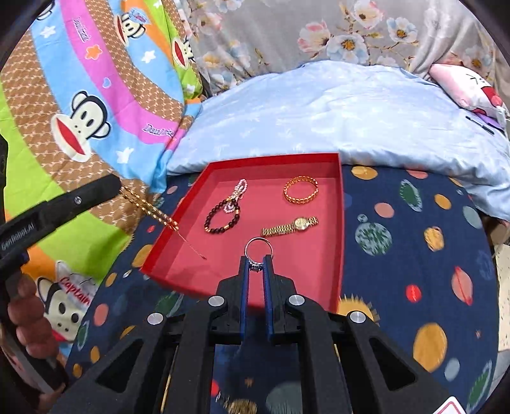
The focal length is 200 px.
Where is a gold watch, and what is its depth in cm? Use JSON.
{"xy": [302, 223], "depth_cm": 26.2}
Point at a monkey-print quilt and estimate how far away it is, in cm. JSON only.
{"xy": [115, 94], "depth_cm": 42.7}
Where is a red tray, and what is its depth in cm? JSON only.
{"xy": [309, 256], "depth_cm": 23.2}
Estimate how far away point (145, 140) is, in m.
0.494
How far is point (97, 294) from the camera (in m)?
0.279
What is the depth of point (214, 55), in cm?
82.1
